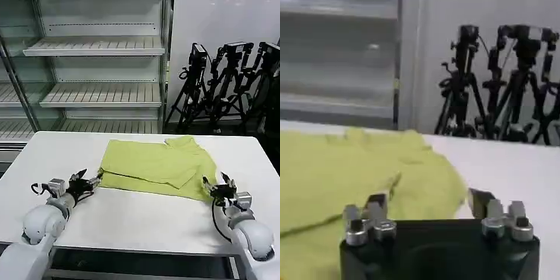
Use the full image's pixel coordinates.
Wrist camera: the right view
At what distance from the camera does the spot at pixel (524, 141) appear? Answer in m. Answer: 1.170m.
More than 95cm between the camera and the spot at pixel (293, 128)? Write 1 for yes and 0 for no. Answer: 0
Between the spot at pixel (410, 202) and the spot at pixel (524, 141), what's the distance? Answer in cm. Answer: 102.0cm.
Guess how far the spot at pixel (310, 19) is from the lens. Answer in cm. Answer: 125.8cm.
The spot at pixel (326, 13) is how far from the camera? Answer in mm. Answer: 912mm.
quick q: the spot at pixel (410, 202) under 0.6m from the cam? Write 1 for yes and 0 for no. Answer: 1
